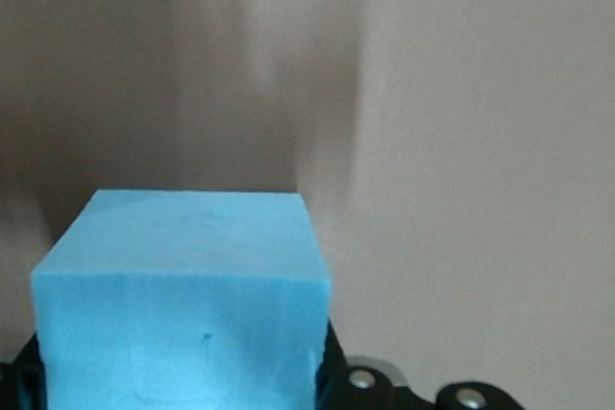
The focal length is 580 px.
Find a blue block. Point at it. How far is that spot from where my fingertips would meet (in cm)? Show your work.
Where the fingertips would meet: at (191, 344), depth ≈ 16.4 cm
Blue block: at (181, 302), depth ≈ 11.4 cm
Ahead = object depth - fingertip depth = 11.4 - 16.4 = -5.0 cm
Right of the fingertips ≈ 0.1 cm
Down from the fingertips ≈ -2.7 cm
Straight-line distance = sqrt(ahead^2 + right^2 + down^2) = sqrt((-5.0)^2 + 0.1^2 + (-2.7)^2) = 5.7 cm
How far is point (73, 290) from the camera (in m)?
0.114
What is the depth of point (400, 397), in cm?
11.3
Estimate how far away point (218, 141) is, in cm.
16.5
